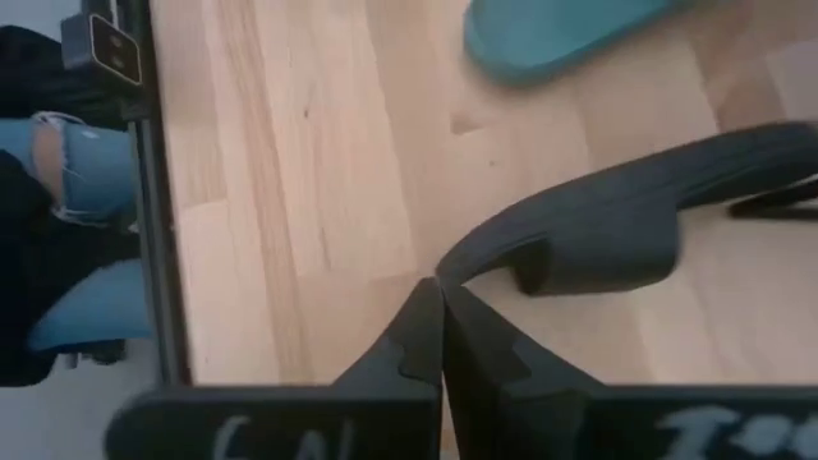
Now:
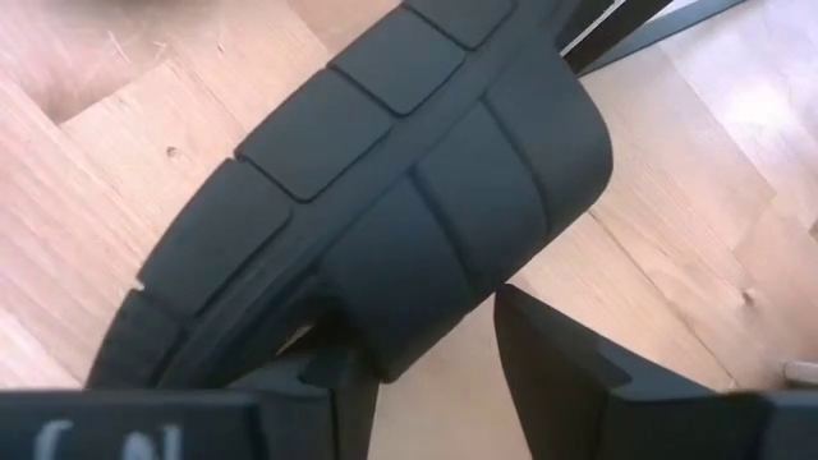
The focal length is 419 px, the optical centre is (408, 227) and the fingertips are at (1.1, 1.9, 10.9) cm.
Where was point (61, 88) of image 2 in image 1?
[462, 118]
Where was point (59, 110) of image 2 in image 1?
[457, 127]
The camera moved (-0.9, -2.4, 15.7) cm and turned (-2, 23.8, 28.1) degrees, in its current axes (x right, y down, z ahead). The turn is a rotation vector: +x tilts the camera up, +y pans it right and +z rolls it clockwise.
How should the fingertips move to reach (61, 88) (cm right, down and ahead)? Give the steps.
Match in image 1: (462, 118)
Lens distortion: small
With the camera's turn undone = (462, 118) rotated by (2, -23.8, -28.1) degrees = (224, 126)
Disparity in x = 224 - 61 = 163 px
Pixels from centre = 224 - 408 = -184 px
Depth = (focal length * move right - pixels from centre * move ahead) / disparity = (419 * (-0.9) - (-184) * 15.7) / 163 = (-377.1 - (-2888.8)) / 163 = 2511.7 / 163 = 15.4 cm
Right of the camera: about -12.9 cm
Down from the camera: about -5.2 cm
Offset = (right, down, depth) - fingertips = (-12.9, -5.2, 15.4) - (1.1, 1.9, 10.9) = (-14.0, -7.1, 4.5) cm
Between the fingers? no
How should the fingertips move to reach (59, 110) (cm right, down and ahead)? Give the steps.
Match in image 1: (457, 127)
Lens distortion: small
With the camera's turn undone = (457, 127) rotated by (2, -23.8, -28.1) degrees = (223, 137)
Disparity in x = 223 - 59 = 164 px
Pixels from centre = 223 - 408 = -185 px
Depth = (focal length * move right - pixels from centre * move ahead) / disparity = (419 * (-0.9) - (-185) * 15.7) / 164 = (-377.1 - (-2904.5)) / 164 = 2527.4 / 164 = 15.4 cm
Right of the camera: about -13.0 cm
Down from the camera: about -4.4 cm
Offset = (right, down, depth) - fingertips = (-13.0, -4.4, 15.4) - (1.1, 1.9, 10.9) = (-14.1, -6.3, 4.5) cm
Between the fingers? no
